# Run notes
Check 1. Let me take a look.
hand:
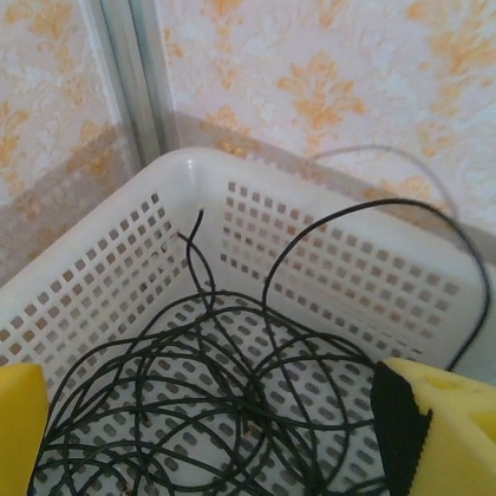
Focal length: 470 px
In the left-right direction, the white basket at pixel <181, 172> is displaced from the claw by 17 millimetres left.
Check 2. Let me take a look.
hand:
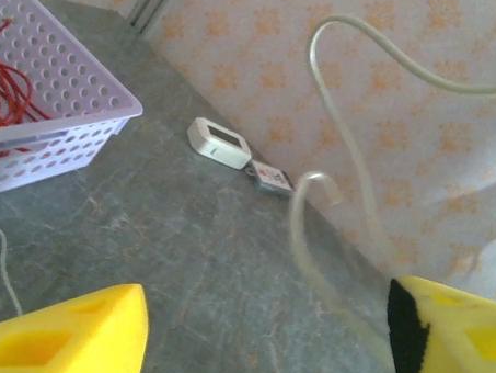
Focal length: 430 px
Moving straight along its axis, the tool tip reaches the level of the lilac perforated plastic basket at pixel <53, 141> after 199 millimetres.
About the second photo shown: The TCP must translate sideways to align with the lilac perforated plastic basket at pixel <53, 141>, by 154 millimetres left.
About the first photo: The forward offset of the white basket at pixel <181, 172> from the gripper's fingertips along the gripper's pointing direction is 248 millimetres.
